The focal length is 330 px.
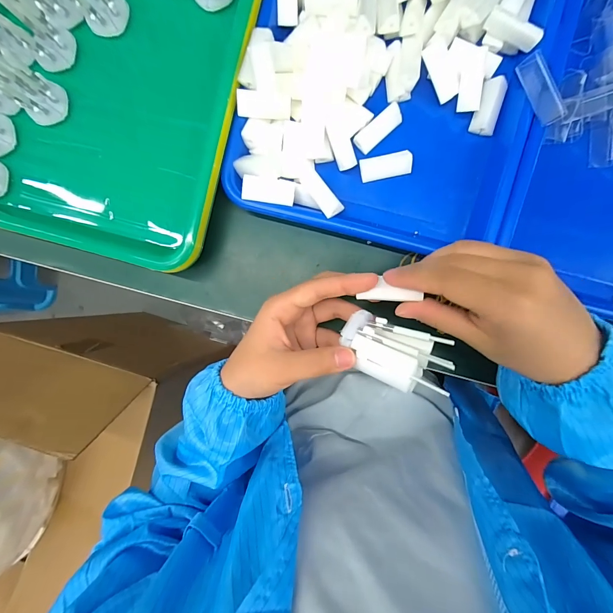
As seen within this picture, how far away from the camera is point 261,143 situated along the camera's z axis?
0.996ft

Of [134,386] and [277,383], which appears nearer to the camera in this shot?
[277,383]

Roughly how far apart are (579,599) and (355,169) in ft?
1.147

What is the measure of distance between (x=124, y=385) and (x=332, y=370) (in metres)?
0.417

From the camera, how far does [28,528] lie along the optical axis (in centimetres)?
51.7

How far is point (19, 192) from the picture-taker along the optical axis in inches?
12.65

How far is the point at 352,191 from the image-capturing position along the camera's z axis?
314 mm

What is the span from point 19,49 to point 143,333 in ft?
1.842

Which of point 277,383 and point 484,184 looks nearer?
point 277,383

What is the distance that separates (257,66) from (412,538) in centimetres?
36.9

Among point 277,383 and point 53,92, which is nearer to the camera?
point 277,383

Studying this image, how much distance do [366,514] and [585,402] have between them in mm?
163

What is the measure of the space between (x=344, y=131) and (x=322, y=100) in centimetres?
3.2

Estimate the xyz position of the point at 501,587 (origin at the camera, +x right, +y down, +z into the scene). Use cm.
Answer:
(11.0, 15.9, 18.8)

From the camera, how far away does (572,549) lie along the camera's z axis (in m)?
0.236

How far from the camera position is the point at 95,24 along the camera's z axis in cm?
29.4

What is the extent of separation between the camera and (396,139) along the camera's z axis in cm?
31.1

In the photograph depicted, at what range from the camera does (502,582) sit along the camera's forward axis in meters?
0.189

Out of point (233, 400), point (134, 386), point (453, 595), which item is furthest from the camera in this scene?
point (134, 386)

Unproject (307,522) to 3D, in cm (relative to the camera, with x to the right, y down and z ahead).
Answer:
(0.0, 14.8, 22.8)

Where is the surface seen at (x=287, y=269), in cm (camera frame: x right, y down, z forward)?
(-1.8, -3.6, 32.5)

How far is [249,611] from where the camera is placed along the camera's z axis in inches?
6.86

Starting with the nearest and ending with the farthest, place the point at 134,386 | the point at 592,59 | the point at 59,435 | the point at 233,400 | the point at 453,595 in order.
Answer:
1. the point at 453,595
2. the point at 233,400
3. the point at 592,59
4. the point at 59,435
5. the point at 134,386
